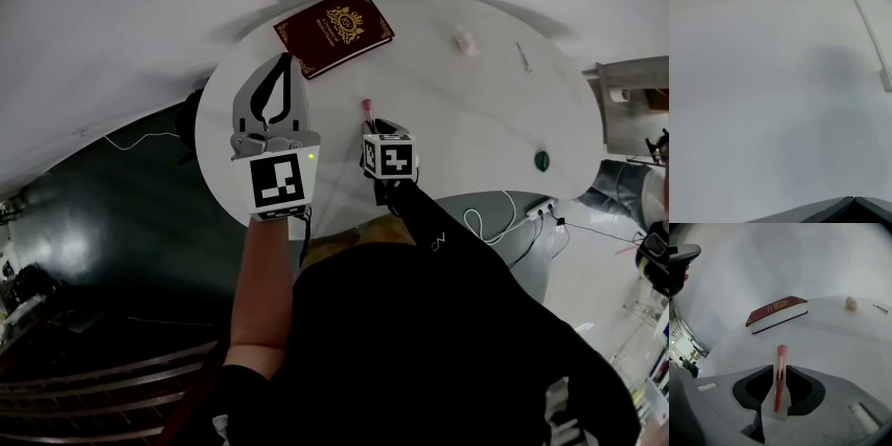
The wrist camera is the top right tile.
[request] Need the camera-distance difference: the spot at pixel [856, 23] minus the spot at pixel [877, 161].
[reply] 20.4 cm
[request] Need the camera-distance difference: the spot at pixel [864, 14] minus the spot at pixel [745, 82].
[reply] 12.7 cm
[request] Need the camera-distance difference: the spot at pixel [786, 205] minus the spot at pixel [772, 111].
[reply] -8.1 cm
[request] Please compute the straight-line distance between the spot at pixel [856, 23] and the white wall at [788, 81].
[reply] 44.5 cm
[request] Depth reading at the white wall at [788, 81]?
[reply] 41.1 cm
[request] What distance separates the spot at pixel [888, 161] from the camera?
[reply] 30.7 cm
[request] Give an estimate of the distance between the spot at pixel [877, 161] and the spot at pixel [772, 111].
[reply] 33.5 cm
